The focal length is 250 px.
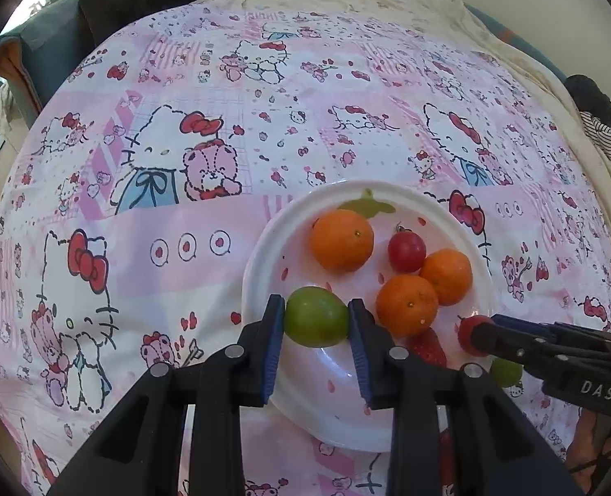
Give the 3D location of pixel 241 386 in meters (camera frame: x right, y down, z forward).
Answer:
(-0.020, 0.042, 0.067)

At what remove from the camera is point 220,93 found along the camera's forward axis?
0.22 metres

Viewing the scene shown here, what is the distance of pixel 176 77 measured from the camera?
21.7 centimetres

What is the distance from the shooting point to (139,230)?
14.6 centimetres

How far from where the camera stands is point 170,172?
0.527 feet

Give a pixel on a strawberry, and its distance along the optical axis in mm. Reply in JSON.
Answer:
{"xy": [429, 347], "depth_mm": 143}

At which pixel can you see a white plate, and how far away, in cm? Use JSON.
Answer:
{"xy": [255, 265], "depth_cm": 14.9}

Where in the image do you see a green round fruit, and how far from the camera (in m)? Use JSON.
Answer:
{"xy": [315, 322], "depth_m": 0.108}

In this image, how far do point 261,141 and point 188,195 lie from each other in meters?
0.08

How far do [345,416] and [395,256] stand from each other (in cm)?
11.7

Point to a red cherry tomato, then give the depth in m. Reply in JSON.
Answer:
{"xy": [407, 251], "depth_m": 0.173}

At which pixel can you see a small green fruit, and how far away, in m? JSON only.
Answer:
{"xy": [506, 371], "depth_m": 0.141}

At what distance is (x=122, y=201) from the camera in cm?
14.7

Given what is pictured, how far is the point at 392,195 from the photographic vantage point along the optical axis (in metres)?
0.20

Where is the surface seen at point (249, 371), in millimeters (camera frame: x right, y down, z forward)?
(-18, 40, 73)

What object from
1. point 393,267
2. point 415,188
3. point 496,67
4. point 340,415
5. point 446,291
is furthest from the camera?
point 496,67

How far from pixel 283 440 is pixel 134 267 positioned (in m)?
0.14

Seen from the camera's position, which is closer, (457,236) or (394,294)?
(394,294)

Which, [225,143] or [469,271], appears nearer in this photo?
[469,271]

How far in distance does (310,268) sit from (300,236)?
2.3cm

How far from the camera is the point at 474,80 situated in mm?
367

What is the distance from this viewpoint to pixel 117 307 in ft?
0.42
